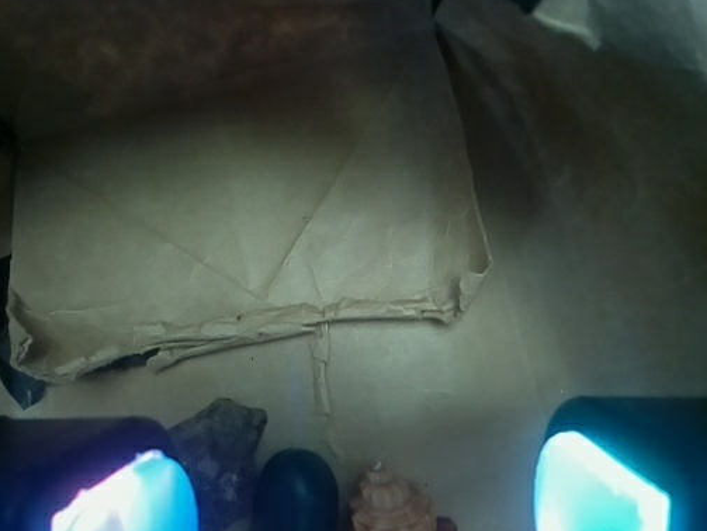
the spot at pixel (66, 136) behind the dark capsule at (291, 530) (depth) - 4.3 centimeters
